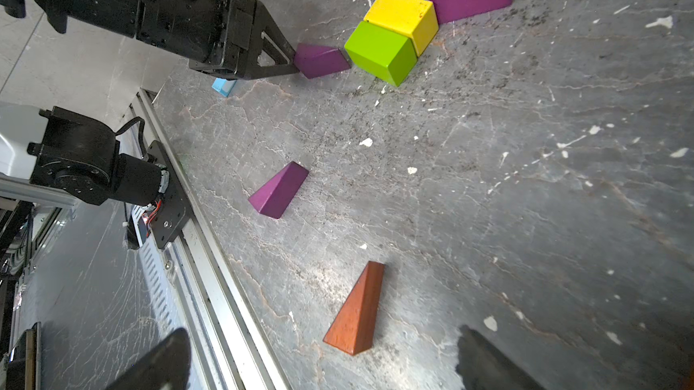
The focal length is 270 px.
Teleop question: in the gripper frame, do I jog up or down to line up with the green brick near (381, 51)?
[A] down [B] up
B
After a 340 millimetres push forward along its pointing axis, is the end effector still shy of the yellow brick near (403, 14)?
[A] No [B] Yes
A
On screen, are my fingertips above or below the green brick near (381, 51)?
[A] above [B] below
B
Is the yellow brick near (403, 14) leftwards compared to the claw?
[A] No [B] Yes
A
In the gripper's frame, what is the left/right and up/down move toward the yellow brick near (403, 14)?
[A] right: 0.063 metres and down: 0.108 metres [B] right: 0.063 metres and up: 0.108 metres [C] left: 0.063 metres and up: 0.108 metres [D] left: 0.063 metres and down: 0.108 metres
B
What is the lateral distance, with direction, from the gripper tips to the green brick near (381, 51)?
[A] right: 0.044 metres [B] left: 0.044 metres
A
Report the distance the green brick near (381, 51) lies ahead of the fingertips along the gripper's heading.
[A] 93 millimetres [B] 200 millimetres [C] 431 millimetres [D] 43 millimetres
B
